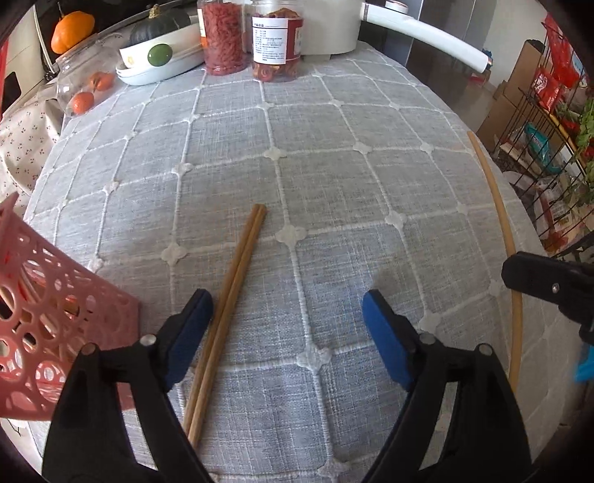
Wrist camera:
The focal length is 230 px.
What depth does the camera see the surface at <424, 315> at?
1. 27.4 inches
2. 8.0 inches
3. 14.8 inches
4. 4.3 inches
4.
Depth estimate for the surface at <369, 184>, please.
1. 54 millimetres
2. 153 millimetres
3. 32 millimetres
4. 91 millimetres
2.
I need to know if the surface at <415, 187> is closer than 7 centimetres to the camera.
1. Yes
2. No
2.
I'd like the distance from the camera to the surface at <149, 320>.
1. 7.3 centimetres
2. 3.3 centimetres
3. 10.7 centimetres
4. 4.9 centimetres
3.
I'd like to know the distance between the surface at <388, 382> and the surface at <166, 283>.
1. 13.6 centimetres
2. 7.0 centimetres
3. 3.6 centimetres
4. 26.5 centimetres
1.
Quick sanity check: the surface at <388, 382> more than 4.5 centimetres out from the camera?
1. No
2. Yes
2.
